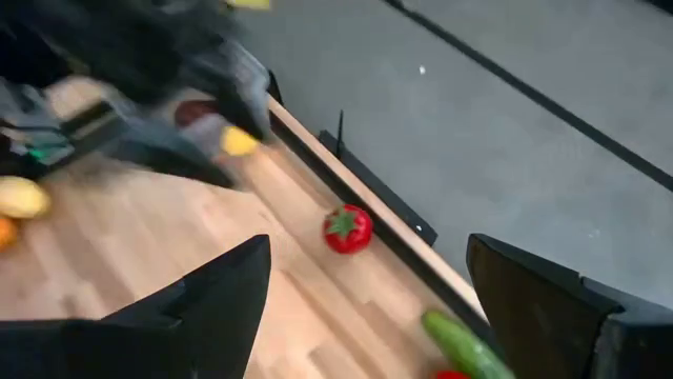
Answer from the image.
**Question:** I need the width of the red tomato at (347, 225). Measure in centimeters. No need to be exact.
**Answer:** Roughly 7 centimeters.

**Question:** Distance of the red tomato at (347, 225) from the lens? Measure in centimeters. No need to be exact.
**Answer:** Looks like 46 centimeters.

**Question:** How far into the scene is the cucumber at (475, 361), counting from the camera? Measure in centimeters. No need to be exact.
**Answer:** Around 40 centimeters.

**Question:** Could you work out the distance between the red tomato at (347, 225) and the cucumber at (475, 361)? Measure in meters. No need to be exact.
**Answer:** Roughly 0.23 meters in a straight line.

